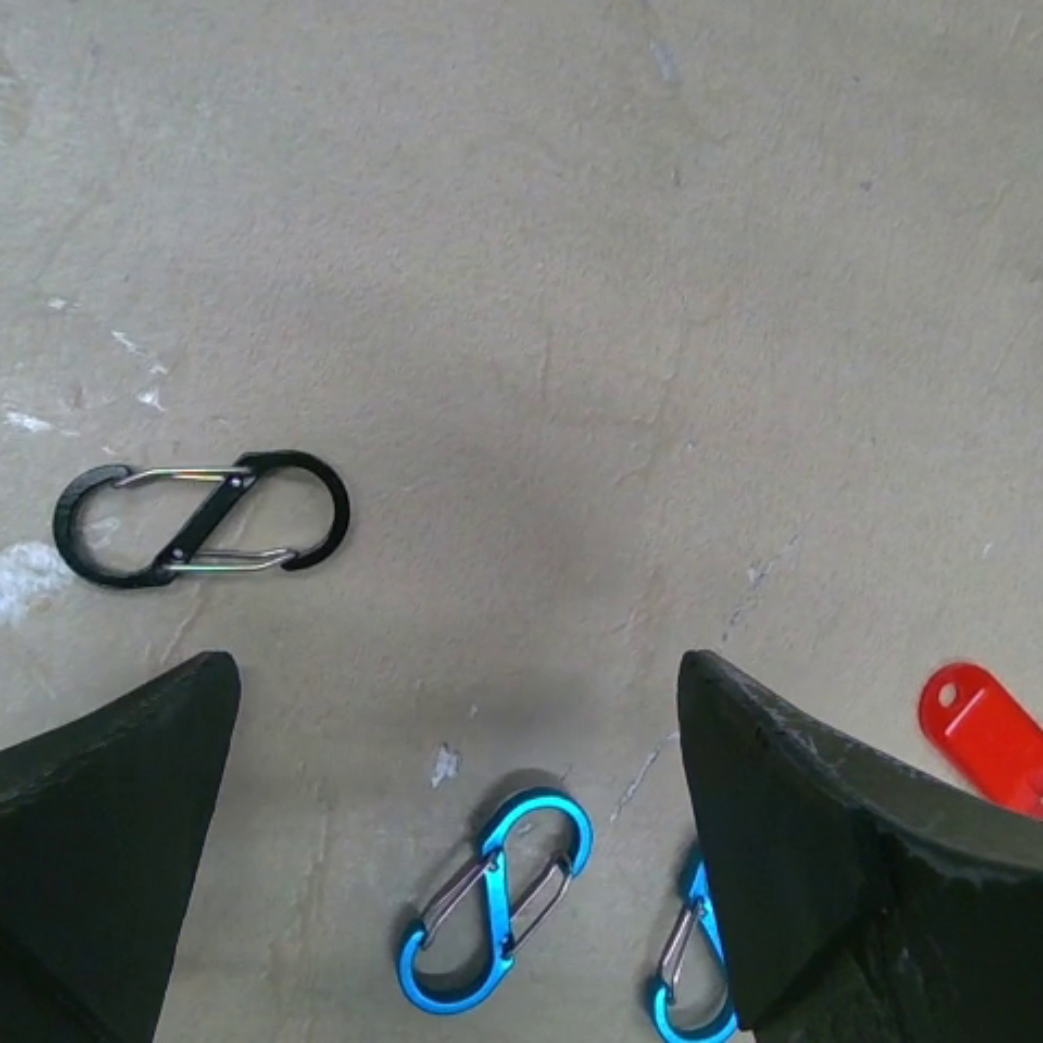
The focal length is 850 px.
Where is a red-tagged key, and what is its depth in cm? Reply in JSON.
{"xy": [972, 715], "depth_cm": 20.2}
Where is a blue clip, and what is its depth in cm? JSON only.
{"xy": [431, 994], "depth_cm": 17.2}
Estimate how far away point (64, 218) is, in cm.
14.7
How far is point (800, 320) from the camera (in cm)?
18.6
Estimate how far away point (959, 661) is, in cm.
20.3
